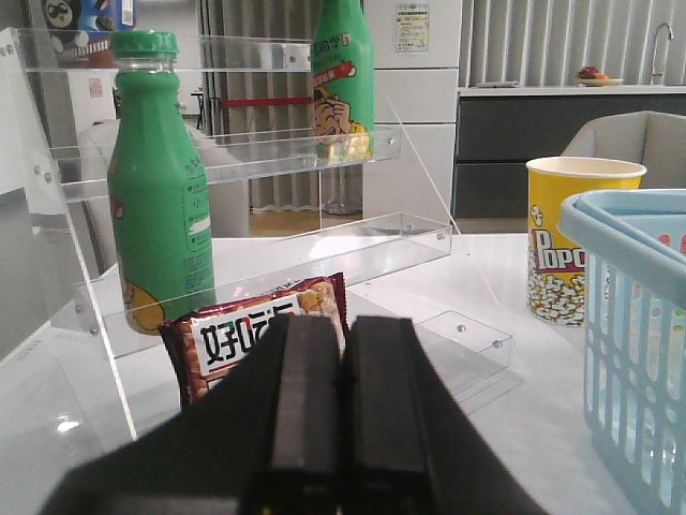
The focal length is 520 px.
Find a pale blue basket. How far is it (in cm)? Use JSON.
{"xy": [632, 323], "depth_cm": 32.8}
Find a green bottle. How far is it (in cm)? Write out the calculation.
Pixel: (155, 182)
Endpoints: (109, 186), (205, 175)
Size in pixels = sqrt((205 - 109)**2 + (186 - 175)**2) = 97 px
True size ~ 6.2 cm
Distance = focal length * true size / size in pixels = 520 * 6.2 / 97 = 33.2 cm
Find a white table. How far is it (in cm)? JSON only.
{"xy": [515, 376], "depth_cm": 50.4}
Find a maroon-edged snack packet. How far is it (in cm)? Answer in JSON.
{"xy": [223, 335], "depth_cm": 34.8}
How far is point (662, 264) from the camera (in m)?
0.261
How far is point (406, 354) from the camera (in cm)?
9.4
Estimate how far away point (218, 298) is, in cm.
37.8
